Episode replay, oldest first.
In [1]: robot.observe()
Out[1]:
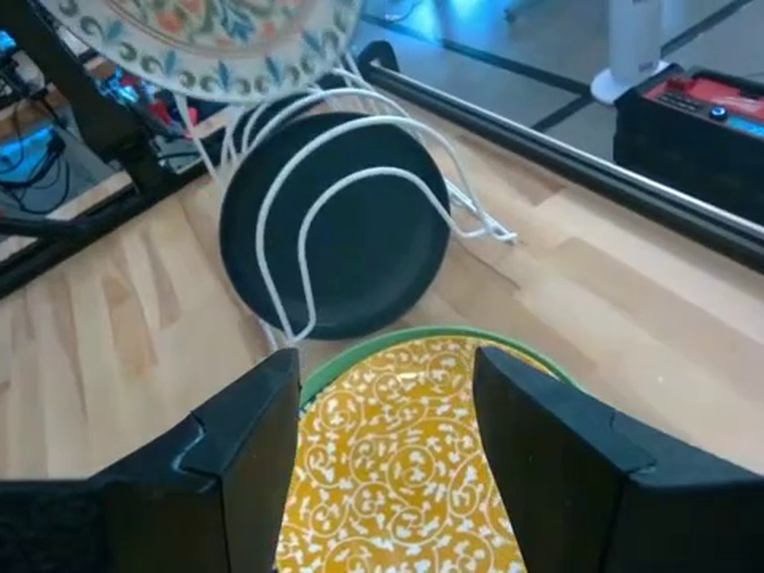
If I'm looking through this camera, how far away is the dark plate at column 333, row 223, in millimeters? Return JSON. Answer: {"estimate_mm": 423}
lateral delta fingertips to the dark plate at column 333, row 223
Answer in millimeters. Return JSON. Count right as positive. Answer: {"right_mm": -30}
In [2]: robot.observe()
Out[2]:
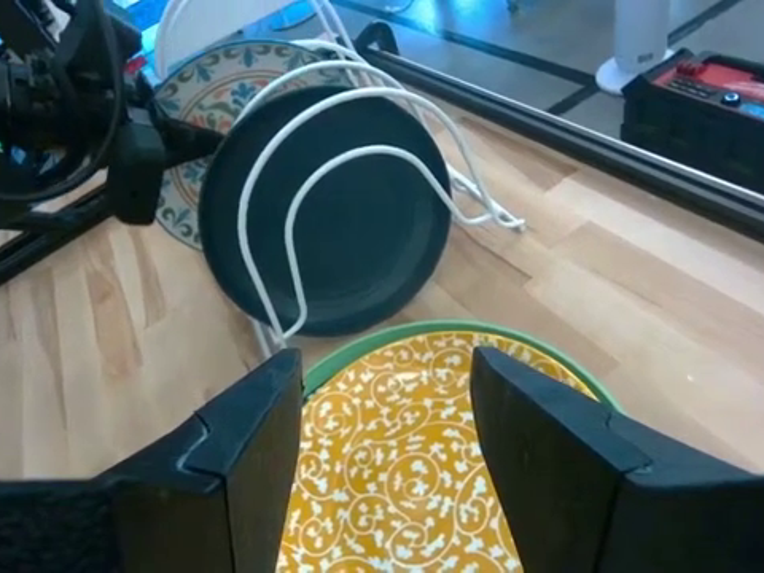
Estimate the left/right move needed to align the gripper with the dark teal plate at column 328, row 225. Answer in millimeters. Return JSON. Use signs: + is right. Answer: {"right_mm": -32}
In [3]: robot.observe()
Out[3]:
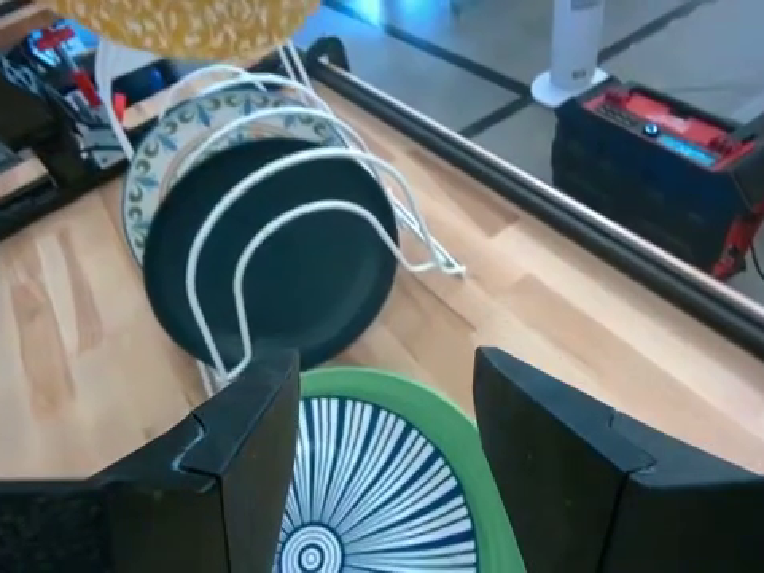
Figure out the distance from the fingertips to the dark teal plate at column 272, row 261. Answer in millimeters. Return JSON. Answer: {"estimate_mm": 285}
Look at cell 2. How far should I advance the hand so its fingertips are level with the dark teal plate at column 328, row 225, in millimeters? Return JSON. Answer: {"estimate_mm": 287}
